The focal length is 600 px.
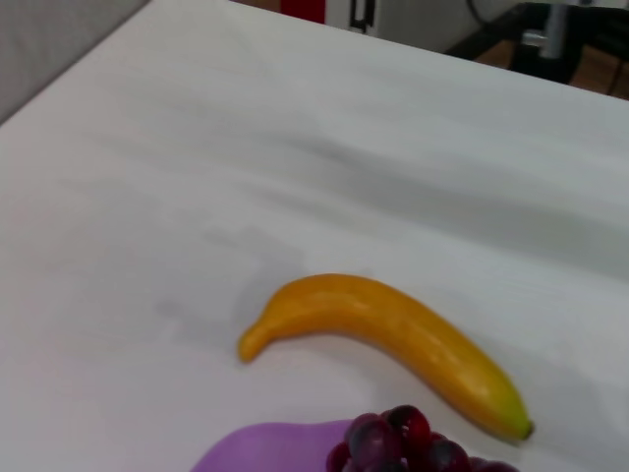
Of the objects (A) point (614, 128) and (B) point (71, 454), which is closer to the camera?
(B) point (71, 454)

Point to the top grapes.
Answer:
(398,445)

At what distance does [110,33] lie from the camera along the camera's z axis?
2.110 ft

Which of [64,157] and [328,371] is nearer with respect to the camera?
[328,371]

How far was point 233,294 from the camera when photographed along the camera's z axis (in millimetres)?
432

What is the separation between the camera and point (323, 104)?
22.52 inches

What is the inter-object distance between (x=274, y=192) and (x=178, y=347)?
0.158 metres

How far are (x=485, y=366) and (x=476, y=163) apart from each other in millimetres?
219

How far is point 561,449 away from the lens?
14.35 inches

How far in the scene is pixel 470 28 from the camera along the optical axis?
4.453 feet

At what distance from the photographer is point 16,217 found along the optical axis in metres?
0.474

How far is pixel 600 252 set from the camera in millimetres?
464

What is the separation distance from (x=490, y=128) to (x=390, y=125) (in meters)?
0.092

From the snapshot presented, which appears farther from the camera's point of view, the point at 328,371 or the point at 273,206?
the point at 273,206

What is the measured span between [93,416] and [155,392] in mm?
39

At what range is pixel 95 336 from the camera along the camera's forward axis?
1.338 feet

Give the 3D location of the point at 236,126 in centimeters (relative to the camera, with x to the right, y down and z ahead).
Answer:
(-6.6, -10.3, 55.0)

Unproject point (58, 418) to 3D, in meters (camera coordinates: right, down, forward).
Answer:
(-0.153, 0.110, 0.371)

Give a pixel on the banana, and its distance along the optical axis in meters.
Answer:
(393, 335), 0.383 meters
